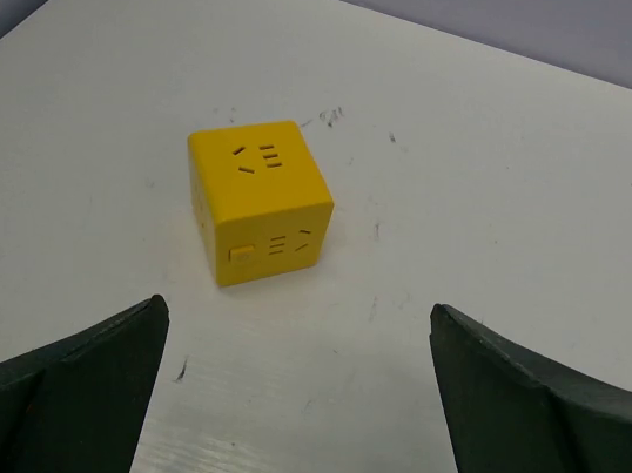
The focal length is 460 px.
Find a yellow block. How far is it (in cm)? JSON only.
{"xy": [261, 195], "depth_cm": 21.4}
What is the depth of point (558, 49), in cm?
42.9
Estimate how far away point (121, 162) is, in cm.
28.7
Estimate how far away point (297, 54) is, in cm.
38.1
